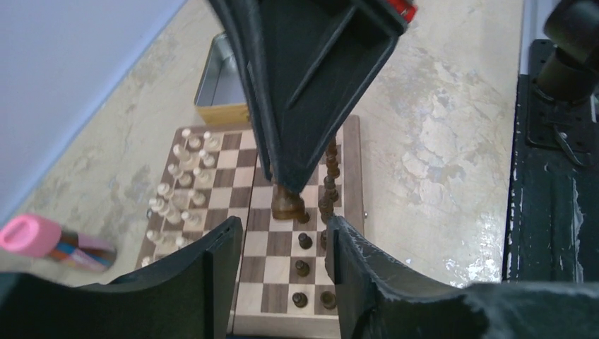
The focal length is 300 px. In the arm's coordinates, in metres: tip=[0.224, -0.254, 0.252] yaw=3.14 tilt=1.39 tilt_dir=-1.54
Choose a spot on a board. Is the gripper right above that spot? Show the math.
Board: at (225, 190)
Spot straight below the gripper: (288, 223)
Gap right in the picture ≈ -0.140 m
Gap up in the picture ≈ 0.140 m
Picture right, in the arm's axes = (cos(yaw), sin(yaw)) = (cos(3.14), sin(3.14)) = (-1.000, 0.002)
Picture up, in the arm's axes = (-sin(yaw), cos(yaw)) = (-0.002, -1.000)
Move = gap right × picture right + gap up × picture up = -0.140 × (-1.000, 0.002) + 0.140 × (-0.002, -1.000) = (0.140, -0.140) m
New position = tip + move = (0.224, -0.254) + (0.140, -0.140) = (0.364, -0.394) m
Distance to move = √(0.140² + (-0.140)²) = 0.198 m
Lined up (within 0.02 m)? 0.198 ≥ 0.02, so no
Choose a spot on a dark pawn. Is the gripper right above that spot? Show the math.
Dark pawn: at (304, 238)
Spot straight below the gripper: (288, 223)
Gap right in the picture ≈ -0.030 m (measured parallel to the ground, though from here the point appears right of the landing spot)
Gap up in the picture ≈ 0.062 m (measured parallel to the ground, though from here the point appears below the landing spot)
Picture right, in the arm's axes = (cos(yaw), sin(yaw)) = (cos(3.14), sin(3.14)) = (-1.000, 0.002)
Picture up, in the arm's axes = (-sin(yaw), cos(yaw)) = (-0.002, -1.000)
Move = gap right × picture right + gap up × picture up = -0.030 × (-1.000, 0.002) + 0.062 × (-0.002, -1.000) = (0.030, -0.062) m
New position = tip + move = (0.224, -0.254) + (0.030, -0.062) = (0.254, -0.316) m
Distance to move = √(0.030² + (-0.062)²) = 0.069 m
Lined up (within 0.02 m)? 0.069 ≥ 0.02, so no
